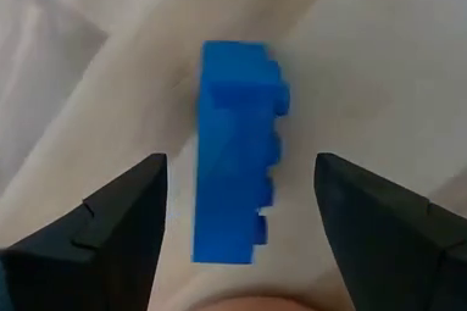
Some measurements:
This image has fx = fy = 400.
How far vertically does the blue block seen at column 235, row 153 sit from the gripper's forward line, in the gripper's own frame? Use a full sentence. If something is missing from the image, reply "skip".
According to the wrist camera, the blue block seen at column 235, row 153 sits relative to the claw's center line at 0.3 in up.
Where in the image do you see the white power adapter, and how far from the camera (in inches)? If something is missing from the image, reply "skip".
skip
